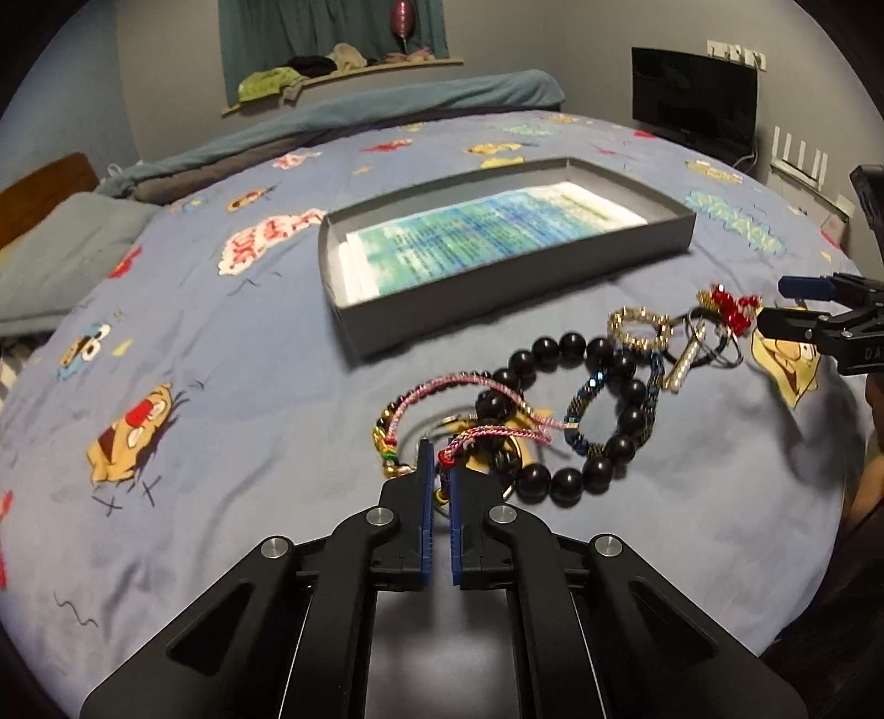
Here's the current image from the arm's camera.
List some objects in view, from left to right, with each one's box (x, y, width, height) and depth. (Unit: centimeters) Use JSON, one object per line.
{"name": "gray box", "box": [318, 158, 378, 198], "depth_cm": 18.0}
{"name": "black bead bracelet", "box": [475, 332, 112, 142], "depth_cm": 16.6}
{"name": "black bead bracelet", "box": [514, 337, 151, 170], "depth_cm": 12.8}

